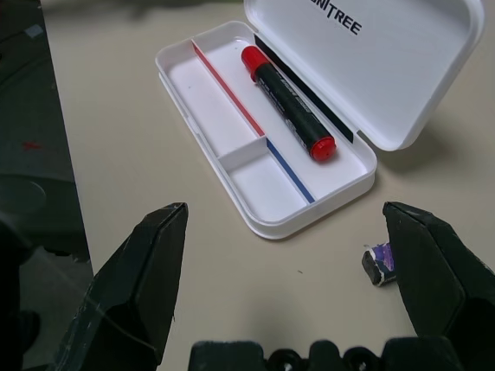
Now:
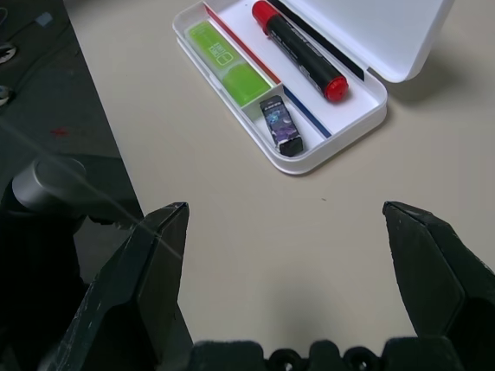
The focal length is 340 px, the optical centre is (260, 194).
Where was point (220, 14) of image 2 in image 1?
[207, 54]
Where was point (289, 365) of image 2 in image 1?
on the gripper
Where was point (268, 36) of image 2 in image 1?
[256, 83]
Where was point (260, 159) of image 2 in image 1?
[233, 217]
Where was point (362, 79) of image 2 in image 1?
[350, 140]
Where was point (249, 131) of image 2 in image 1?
[225, 184]
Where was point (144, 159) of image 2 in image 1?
[104, 202]
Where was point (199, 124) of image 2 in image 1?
[171, 168]
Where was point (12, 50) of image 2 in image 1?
out of view
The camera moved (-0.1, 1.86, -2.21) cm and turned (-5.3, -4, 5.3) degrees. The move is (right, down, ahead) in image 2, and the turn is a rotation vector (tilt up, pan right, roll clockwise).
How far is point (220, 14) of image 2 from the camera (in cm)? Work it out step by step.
Match in image 1: (207, 54)
Lens distortion: small
Without the rotation = (207, 54) rotated by (5.3, 4, -5.3) degrees = (215, 22)
Disparity in y = 22 - 14 = 8 px, too small to triangulate
Depth by eye ≈ 30.0 cm
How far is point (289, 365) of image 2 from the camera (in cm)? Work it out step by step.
Match in image 1: it moves with the camera, so can't triangulate
Depth by eye ≈ 6.5 cm
